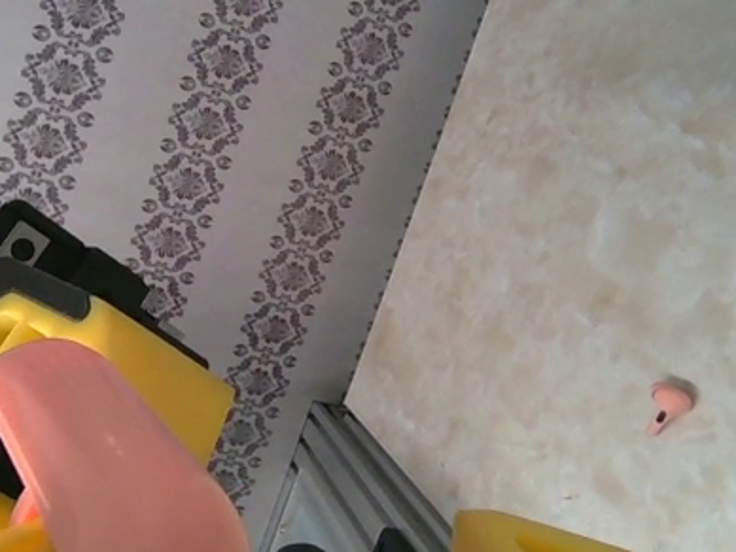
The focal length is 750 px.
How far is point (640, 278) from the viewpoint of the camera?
0.458m

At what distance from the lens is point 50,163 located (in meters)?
0.642

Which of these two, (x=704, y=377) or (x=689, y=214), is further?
(x=689, y=214)

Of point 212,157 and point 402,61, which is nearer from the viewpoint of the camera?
point 212,157

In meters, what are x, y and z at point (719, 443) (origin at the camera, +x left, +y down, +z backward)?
(-0.172, 0.082, -0.389)

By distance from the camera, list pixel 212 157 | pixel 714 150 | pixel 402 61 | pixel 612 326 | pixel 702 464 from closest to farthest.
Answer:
pixel 702 464, pixel 714 150, pixel 612 326, pixel 212 157, pixel 402 61

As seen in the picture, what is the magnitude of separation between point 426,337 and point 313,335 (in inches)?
7.06

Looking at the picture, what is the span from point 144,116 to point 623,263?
430 mm

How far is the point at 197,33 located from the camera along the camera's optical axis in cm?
66.4

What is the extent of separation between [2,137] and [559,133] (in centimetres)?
46.3

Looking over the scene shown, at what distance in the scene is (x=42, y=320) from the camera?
0.134m

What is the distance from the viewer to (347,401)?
2.413 feet

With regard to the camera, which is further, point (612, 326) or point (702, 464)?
point (612, 326)

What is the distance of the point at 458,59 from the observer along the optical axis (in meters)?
0.770

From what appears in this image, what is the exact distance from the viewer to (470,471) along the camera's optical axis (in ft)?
1.803

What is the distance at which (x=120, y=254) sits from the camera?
2.257 feet

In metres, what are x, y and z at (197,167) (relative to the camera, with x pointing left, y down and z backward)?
(0.163, -0.104, -0.696)

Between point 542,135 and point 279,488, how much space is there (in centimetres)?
47.6

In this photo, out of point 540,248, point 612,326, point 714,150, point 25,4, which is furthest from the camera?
point 25,4

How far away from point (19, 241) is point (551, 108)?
467 mm

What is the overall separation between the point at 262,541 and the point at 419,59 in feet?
1.785

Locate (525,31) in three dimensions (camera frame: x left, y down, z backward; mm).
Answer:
(-128, -202, -629)

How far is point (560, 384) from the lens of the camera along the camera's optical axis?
49.3cm
